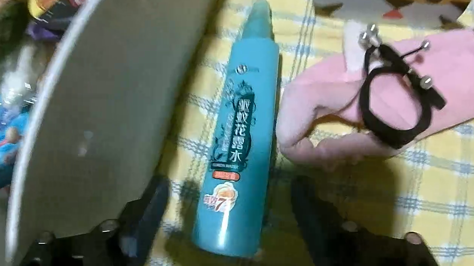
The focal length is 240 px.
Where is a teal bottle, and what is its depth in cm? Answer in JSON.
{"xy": [238, 148], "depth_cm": 12.1}
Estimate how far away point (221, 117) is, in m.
0.134
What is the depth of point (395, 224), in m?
0.105
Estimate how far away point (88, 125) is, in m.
0.091
